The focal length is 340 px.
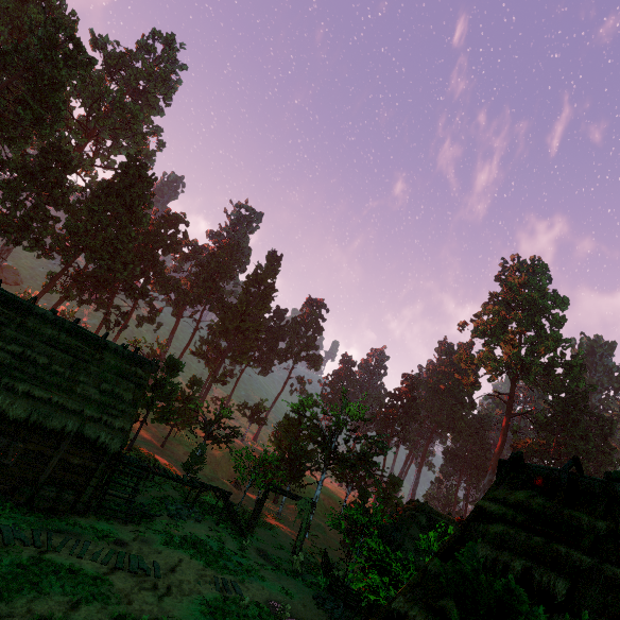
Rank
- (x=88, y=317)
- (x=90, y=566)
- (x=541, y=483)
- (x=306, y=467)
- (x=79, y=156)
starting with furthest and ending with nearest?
(x=88, y=317) > (x=79, y=156) > (x=306, y=467) > (x=90, y=566) > (x=541, y=483)

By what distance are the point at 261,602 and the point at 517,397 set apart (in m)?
75.4

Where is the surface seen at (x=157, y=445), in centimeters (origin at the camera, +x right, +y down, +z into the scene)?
(-1739, 1552, 3838)

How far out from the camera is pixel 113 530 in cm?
1530

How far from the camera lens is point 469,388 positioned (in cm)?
5561

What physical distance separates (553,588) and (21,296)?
63692 mm

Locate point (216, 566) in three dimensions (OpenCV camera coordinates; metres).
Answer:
(-4.39, 12.02, 15.53)

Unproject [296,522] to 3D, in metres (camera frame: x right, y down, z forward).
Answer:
(-1.38, 22.31, 34.82)

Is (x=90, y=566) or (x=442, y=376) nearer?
(x=90, y=566)

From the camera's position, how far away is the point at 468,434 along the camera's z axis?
63.3 m

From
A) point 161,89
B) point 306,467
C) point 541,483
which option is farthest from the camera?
point 161,89

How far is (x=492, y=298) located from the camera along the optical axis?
204 ft

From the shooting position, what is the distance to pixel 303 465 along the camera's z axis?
110 ft

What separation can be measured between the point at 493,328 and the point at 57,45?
245 feet

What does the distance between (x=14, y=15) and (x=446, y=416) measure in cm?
9085

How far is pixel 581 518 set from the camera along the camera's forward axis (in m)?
6.70

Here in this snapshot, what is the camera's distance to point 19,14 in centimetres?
4728

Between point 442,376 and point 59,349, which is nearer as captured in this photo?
point 59,349

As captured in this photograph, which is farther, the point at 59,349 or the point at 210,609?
the point at 59,349

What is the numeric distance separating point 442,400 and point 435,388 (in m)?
2.83

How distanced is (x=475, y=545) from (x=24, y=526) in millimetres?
16298

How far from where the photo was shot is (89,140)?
5507 cm

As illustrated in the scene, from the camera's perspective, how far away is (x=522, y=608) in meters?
2.80
